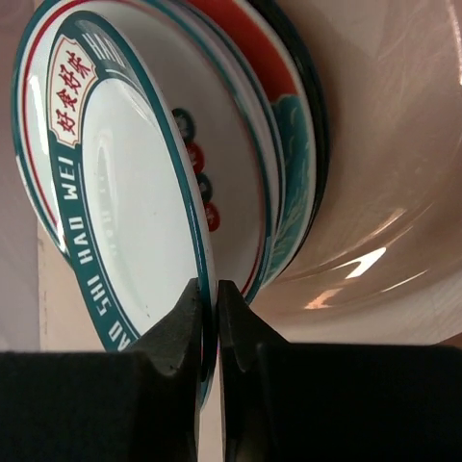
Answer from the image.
The distance from the fingertips to the plate near (132, 192) is 7.4 centimetres.
